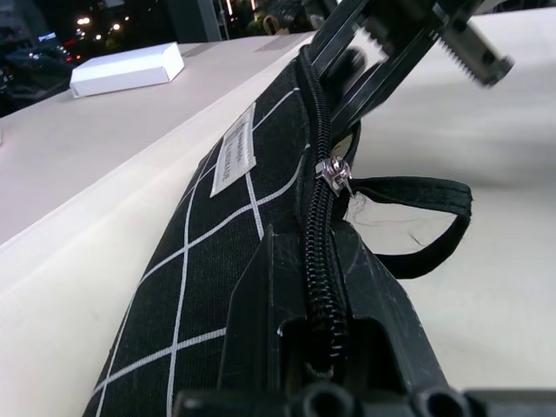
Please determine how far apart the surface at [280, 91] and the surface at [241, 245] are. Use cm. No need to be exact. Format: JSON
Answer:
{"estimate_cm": 8}
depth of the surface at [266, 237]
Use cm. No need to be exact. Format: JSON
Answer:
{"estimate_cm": 8}
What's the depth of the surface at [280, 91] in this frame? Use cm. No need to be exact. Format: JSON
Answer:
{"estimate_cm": 16}
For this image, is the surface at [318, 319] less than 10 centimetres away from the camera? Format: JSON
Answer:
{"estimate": true}
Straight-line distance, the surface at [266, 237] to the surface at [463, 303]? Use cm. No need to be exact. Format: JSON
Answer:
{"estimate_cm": 11}
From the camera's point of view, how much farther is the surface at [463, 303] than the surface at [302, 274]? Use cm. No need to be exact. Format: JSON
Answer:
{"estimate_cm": 7}
